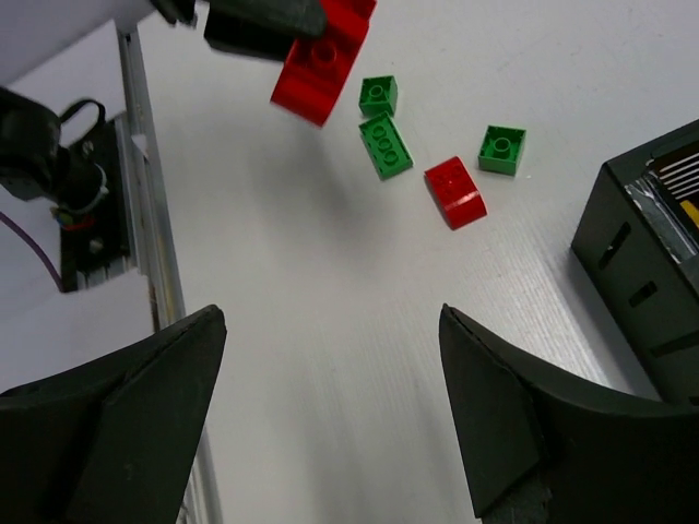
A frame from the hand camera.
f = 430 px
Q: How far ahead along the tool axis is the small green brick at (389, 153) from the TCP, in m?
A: 0.257 meters
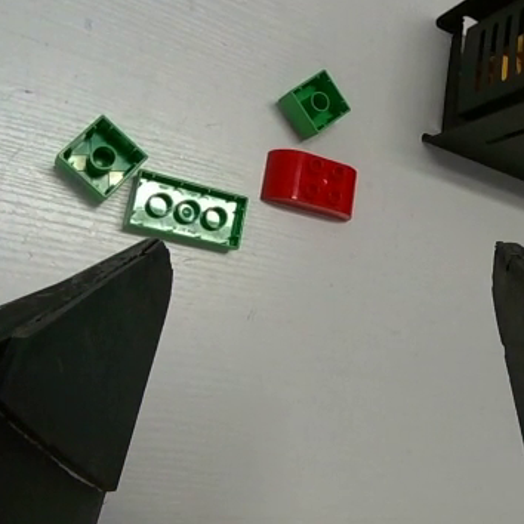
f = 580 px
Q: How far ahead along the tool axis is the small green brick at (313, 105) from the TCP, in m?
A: 0.191 meters
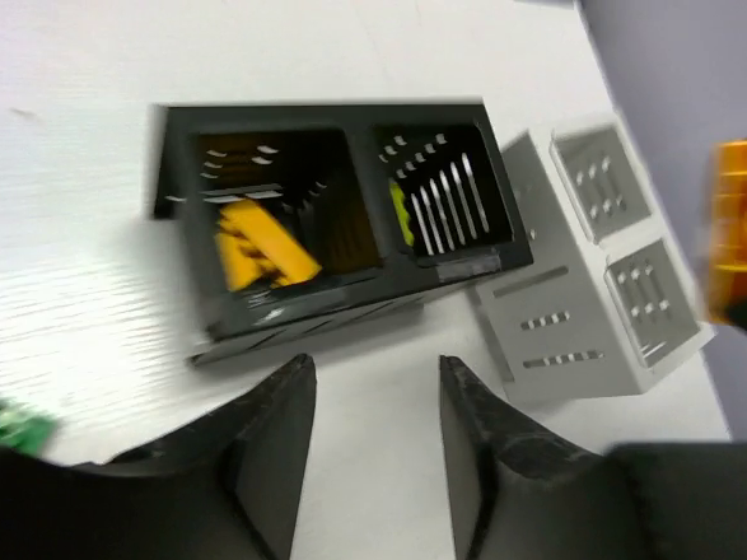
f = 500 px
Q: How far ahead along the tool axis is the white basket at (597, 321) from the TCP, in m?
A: 0.124 meters
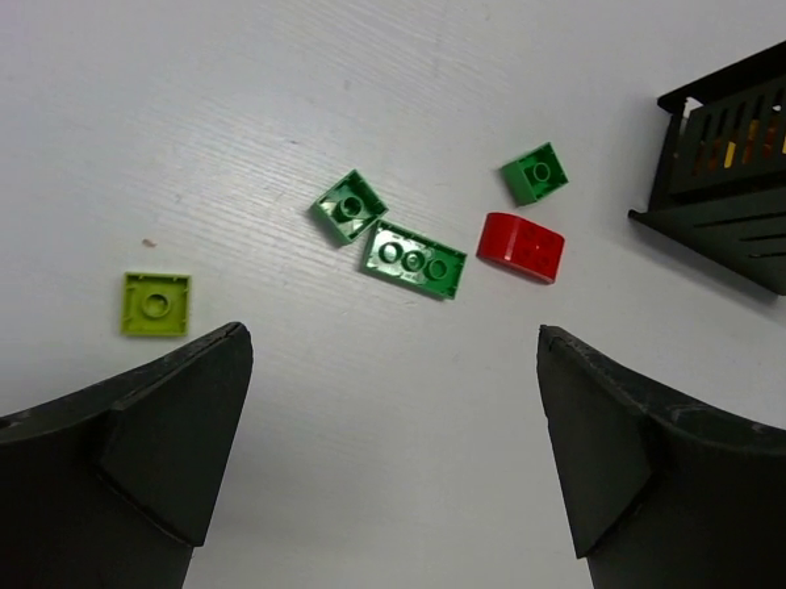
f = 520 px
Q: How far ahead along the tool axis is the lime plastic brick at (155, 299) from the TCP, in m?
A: 0.080 meters
